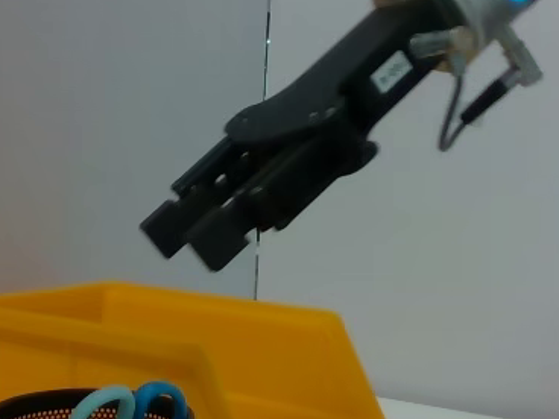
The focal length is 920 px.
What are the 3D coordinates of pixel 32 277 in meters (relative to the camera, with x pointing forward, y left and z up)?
(0.628, 0.169, -0.046)

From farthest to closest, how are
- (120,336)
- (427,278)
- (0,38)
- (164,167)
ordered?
1. (427,278)
2. (164,167)
3. (0,38)
4. (120,336)

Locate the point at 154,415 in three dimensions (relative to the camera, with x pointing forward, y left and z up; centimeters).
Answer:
(40.0, 5.4, -9.0)

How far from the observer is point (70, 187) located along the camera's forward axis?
2.156 feet

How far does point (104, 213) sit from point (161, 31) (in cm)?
16.2

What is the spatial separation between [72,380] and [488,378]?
1.505ft

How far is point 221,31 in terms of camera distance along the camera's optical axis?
82.9 centimetres

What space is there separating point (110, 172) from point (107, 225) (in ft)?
0.13

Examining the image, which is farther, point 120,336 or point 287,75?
point 287,75

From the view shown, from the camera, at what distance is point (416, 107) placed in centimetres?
84.9

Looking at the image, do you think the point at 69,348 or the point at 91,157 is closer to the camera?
the point at 69,348

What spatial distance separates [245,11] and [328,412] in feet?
1.46

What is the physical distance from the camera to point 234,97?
857 millimetres

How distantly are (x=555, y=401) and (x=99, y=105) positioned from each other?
46.1cm

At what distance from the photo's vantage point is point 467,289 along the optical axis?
0.84 meters

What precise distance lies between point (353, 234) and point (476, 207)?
0.12 m

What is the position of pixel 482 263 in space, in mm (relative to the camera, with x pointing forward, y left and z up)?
(830, -179, -48)

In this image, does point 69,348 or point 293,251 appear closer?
point 69,348

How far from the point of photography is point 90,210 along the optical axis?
68.0cm

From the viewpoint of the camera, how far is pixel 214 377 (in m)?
0.43

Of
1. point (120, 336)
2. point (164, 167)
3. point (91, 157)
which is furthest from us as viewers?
point (164, 167)

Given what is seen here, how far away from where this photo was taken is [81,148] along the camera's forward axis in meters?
0.67

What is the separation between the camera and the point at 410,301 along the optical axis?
0.86 m
